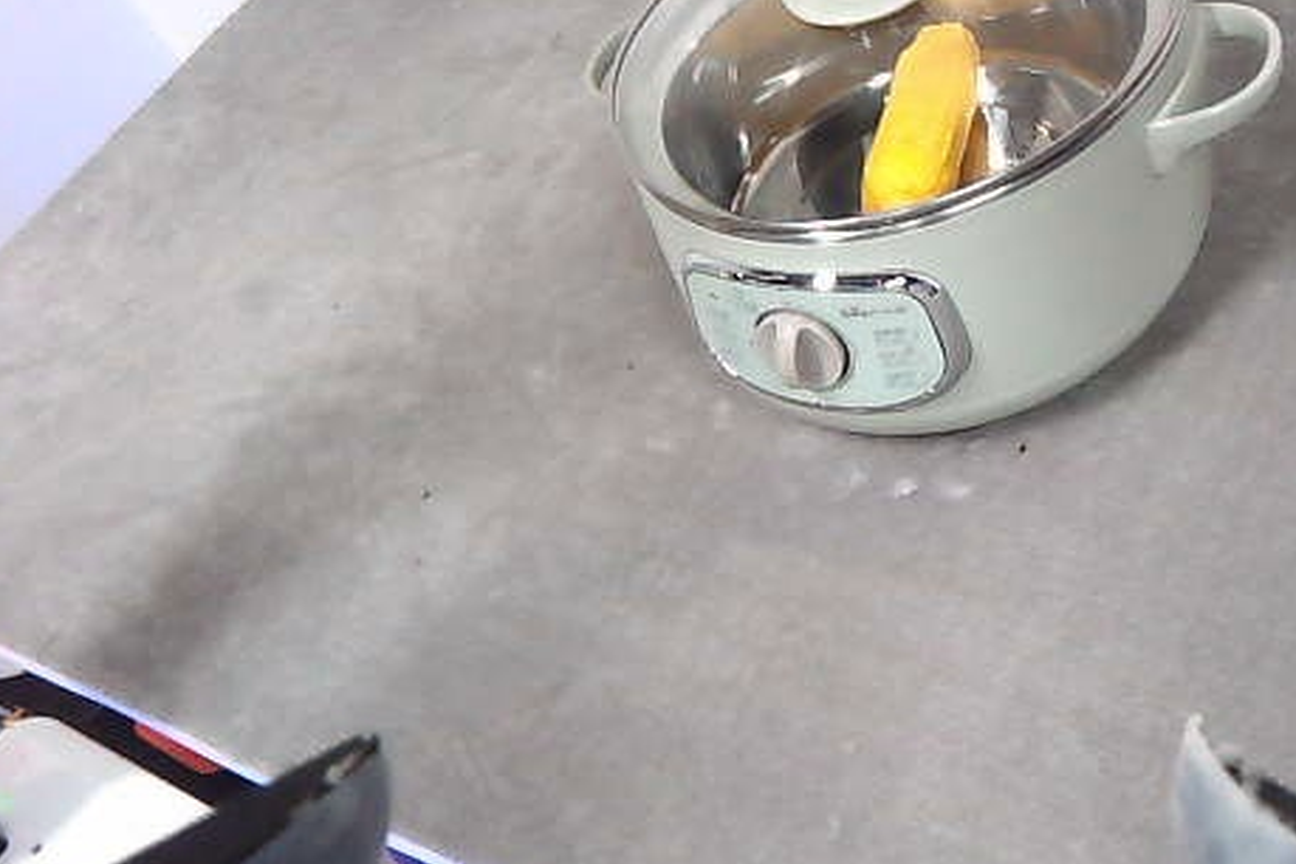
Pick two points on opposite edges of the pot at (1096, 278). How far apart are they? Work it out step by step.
Actual size ≈ 23.7 cm
Opposite edges: (670, 272), (1213, 0)
Size in pixels = √((1213 − 670)² + (272 − 0)²) = 607 px
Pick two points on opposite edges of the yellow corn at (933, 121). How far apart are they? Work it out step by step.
Actual size ≈ 3.6 cm
Opposite edges: (883, 111), (971, 129)
Size in pixels = √((971 − 883)² + (129 − 111)²) = 90 px
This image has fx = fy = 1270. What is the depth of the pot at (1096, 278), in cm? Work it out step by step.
Distance = focal length × actual size ÷ size in pixels = 1270 × 23.7 ÷ 607 = 49.6 cm
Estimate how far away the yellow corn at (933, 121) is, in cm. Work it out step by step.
Distance = focal length × actual size ÷ size in pixels = 1270 × 3.6 ÷ 90 = 50.8 cm
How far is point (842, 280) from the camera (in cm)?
47.5
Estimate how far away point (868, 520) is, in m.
0.554
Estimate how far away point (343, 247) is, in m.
0.774
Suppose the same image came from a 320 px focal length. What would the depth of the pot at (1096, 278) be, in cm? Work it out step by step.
Distance = focal length × actual size ÷ size in pixels = 320 × 23.7 ÷ 607 = 12.5 cm
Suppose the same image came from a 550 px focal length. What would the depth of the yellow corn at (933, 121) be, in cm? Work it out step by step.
Distance = focal length × actual size ÷ size in pixels = 550 × 3.6 ÷ 90 = 22.0 cm
